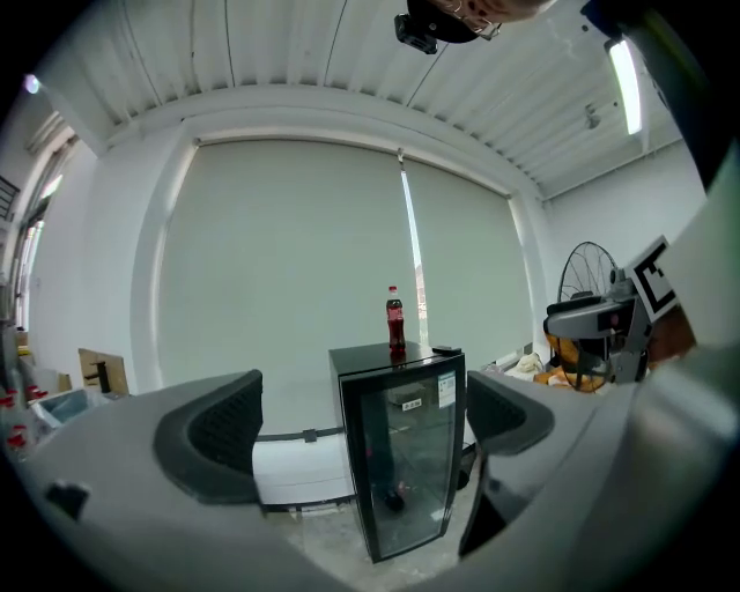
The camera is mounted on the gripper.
1. Estimate the camera's range to the fridge seen at (398,445).
It's roughly 379mm from the lens.
2. what depth is the spot at pixel (246,332) at
Maybe 796mm.
3. Do you think the spot at pixel (382,178) or the spot at pixel (452,379) is closer to the camera?
The nearer one is the spot at pixel (452,379).
4. Need to know the nearer one: the spot at pixel (465,147) or the spot at pixel (482,185).
The spot at pixel (465,147) is nearer the lens.
5. For my depth test, please say which of the spot at pixel (486,341) and the spot at pixel (326,245) is the farther object.
It's the spot at pixel (486,341).
6. What distance is there between the spot at pixel (326,245) and the fridge seen at (398,445)?
Around 978mm.
